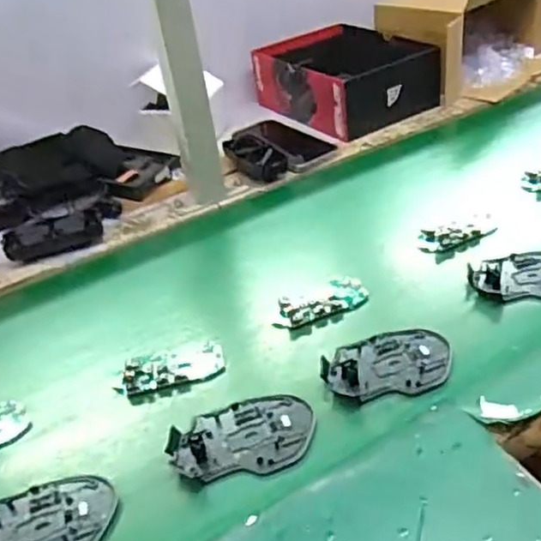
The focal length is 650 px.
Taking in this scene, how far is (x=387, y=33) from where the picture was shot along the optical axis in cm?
104.4

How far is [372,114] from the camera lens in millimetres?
919

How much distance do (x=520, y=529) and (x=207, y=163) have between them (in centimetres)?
52.7

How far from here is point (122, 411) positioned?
56.5 centimetres

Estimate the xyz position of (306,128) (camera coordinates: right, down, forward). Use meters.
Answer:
(0.054, -0.213, 0.970)

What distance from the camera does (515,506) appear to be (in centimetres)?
43.7

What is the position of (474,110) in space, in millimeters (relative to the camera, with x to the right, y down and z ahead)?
(311, -244, 976)

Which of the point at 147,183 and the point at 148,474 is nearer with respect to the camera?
the point at 148,474

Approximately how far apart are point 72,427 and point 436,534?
0.31m

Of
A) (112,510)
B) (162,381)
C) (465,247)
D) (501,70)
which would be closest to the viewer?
(112,510)

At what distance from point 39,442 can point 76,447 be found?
0.04m

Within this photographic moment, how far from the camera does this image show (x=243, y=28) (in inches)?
45.11

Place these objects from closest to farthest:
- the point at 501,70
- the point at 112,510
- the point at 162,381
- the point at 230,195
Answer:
the point at 112,510 < the point at 162,381 < the point at 230,195 < the point at 501,70

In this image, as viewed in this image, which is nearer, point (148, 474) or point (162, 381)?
point (148, 474)

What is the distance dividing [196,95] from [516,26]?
66.5 cm

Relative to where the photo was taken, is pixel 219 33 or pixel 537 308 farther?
pixel 219 33

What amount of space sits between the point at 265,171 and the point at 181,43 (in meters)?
0.20

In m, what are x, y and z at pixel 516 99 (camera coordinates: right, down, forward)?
(0.386, -0.269, 1.001)

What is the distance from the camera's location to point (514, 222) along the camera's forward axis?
72.4 centimetres

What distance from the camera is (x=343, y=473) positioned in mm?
476

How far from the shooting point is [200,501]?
0.48 meters

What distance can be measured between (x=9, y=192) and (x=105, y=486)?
1.749ft

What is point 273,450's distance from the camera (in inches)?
19.84
